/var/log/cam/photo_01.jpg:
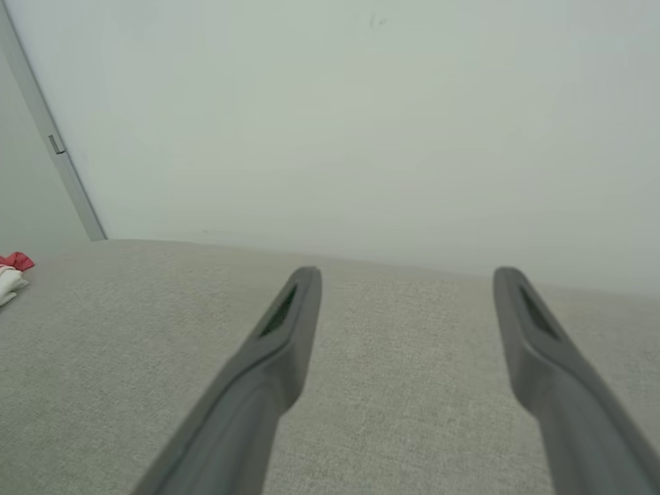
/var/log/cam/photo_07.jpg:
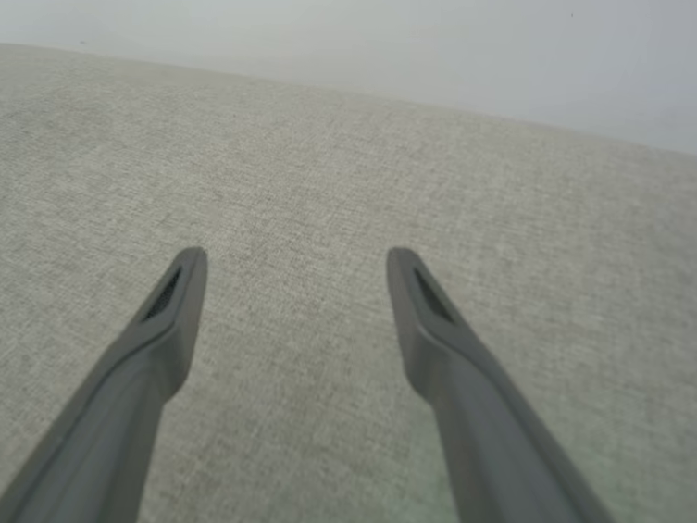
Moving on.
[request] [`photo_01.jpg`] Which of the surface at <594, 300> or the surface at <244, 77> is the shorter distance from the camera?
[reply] surface at <594, 300>
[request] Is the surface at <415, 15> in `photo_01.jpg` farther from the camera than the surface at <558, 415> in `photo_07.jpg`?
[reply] Yes.
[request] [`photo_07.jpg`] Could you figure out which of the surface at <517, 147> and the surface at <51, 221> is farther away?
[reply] surface at <517, 147>
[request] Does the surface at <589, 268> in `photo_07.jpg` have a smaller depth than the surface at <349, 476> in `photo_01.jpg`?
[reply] Yes.
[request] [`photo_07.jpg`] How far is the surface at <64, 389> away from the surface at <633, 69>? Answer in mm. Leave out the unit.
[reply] 411
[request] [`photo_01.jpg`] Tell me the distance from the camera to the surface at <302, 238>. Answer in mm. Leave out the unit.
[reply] 738
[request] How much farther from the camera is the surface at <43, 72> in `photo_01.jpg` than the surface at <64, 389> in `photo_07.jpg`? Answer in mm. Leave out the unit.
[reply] 713
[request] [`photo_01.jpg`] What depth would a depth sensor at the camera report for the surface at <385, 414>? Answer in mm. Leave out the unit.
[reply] 289
